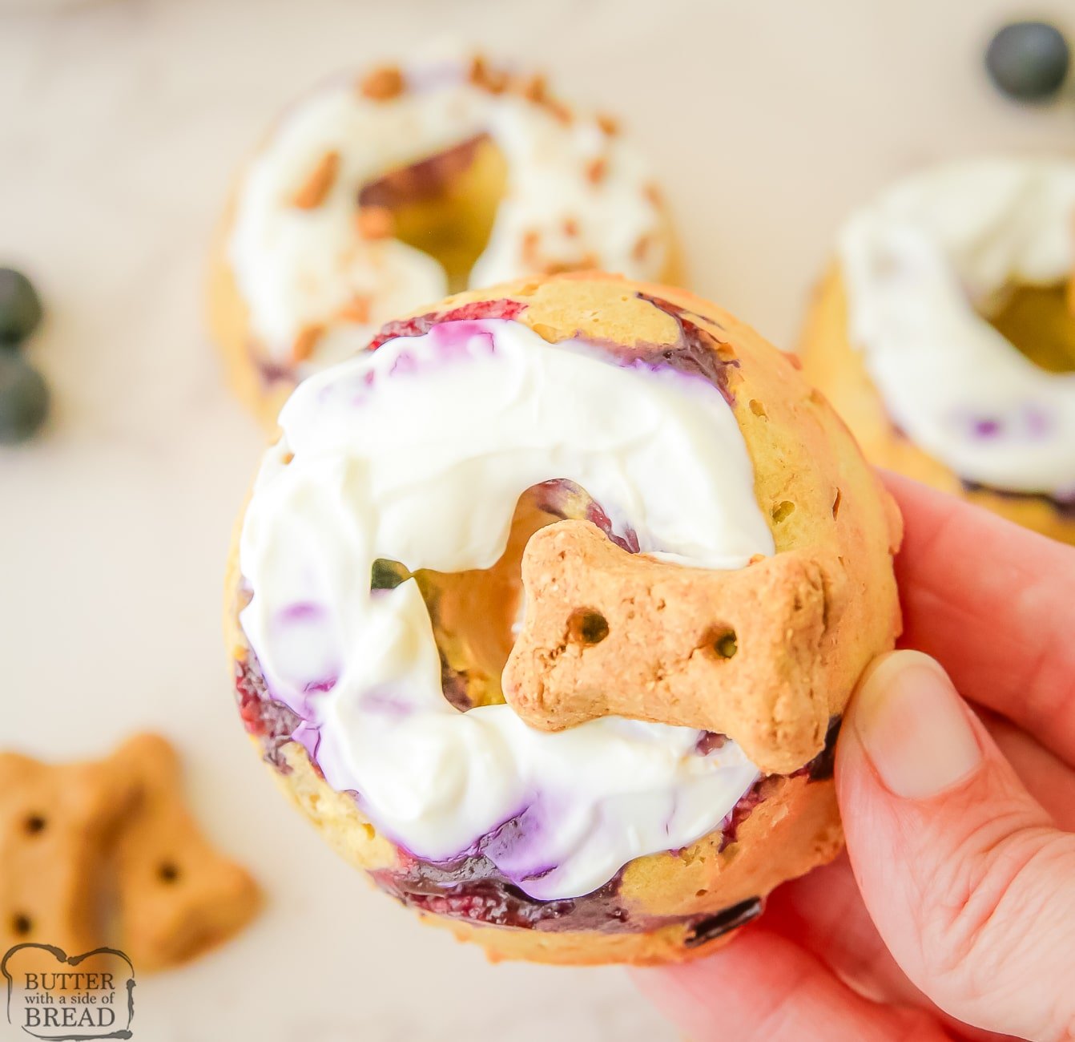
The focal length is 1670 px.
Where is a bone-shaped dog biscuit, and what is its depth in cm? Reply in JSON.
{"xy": [674, 643], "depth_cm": 17.2}
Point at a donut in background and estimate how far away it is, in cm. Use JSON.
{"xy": [415, 212], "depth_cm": 31.9}
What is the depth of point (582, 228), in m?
0.311
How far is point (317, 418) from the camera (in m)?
0.201
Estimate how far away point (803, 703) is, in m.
0.170
